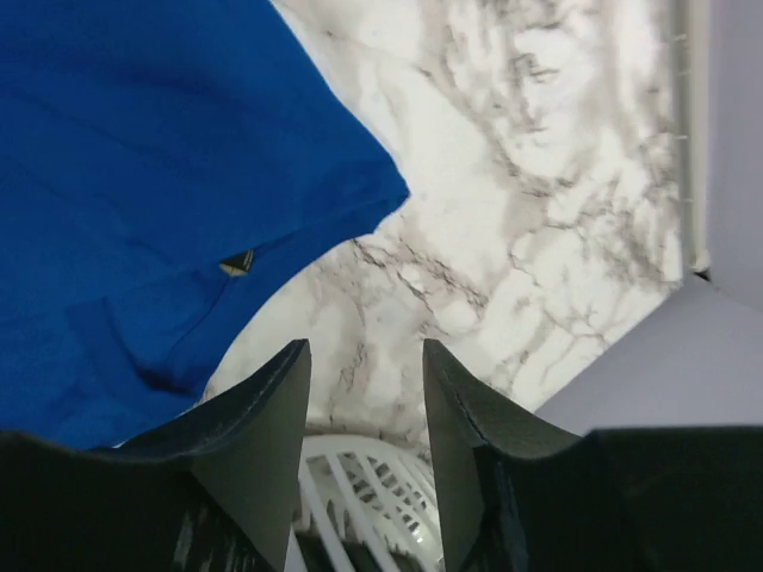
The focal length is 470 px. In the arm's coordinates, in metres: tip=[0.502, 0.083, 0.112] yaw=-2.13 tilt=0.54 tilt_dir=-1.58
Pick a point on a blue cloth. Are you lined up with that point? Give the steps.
Blue cloth: at (175, 137)
Spot straight below the gripper: (274, 222)
Offset right in the image ≈ -0.033 m
Offset up in the image ≈ 0.044 m
Image right, in the arm's axes = (cos(yaw), sin(yaw)) = (cos(-2.13), sin(-2.13)) = (-0.531, -0.848)
Image up, in the arm's axes = (-sin(yaw), cos(yaw)) = (0.848, -0.531)
Move = offset right × image right + offset up × image up = -0.033 × (-0.531, -0.848) + 0.044 × (0.848, -0.531) = (0.055, 0.005) m
Goal = tip + move = (0.502, 0.083) + (0.055, 0.005) = (0.557, 0.088) m
Length of the move = √(0.055² + 0.005²) = 0.055 m
Lined up (within 0.02 m)? 0.055 ≥ 0.02, so no
